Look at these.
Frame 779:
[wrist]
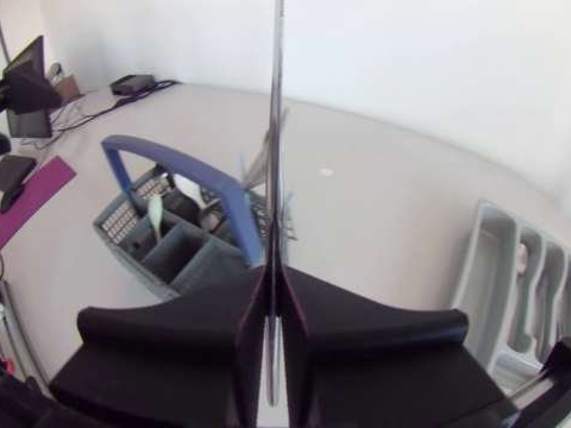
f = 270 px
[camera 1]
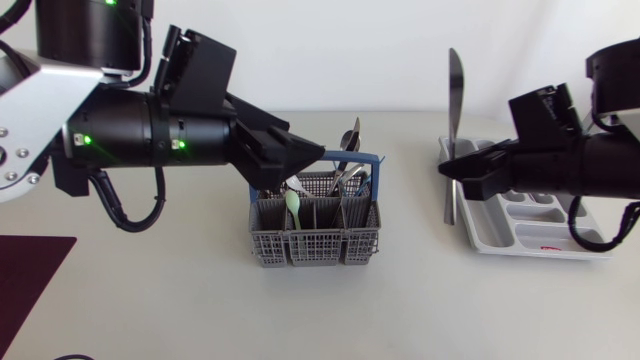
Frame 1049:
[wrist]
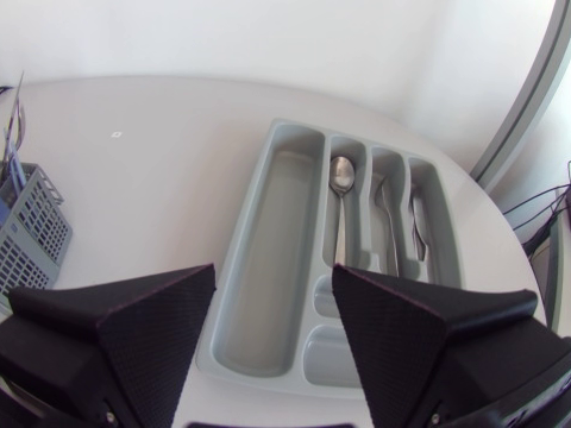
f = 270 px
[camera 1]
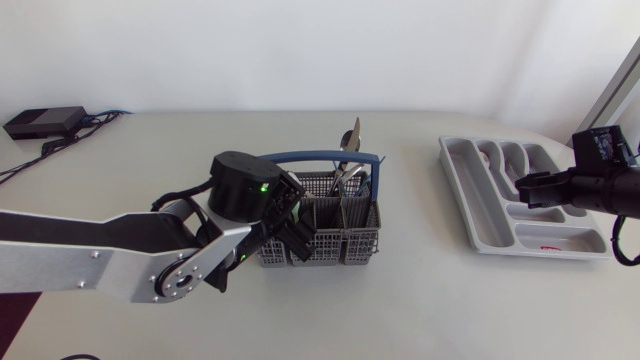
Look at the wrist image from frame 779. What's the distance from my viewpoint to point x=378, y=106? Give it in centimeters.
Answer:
64.1 centimetres
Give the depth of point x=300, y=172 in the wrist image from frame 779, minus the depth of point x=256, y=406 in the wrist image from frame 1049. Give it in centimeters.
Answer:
31.4 centimetres
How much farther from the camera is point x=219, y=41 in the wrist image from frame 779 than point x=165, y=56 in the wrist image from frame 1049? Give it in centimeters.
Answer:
18.1 centimetres
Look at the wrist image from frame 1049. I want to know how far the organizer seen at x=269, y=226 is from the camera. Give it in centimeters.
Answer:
34.3 centimetres
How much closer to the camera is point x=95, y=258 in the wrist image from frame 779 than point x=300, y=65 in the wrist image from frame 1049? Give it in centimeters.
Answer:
18.5 centimetres
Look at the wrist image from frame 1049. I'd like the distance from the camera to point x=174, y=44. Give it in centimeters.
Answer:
53.1 centimetres
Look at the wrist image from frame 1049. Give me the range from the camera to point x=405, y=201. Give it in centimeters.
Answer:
36.9 centimetres
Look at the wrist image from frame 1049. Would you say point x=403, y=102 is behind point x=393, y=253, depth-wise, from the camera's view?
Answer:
Yes
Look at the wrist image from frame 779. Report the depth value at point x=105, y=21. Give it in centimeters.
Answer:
89.6 centimetres
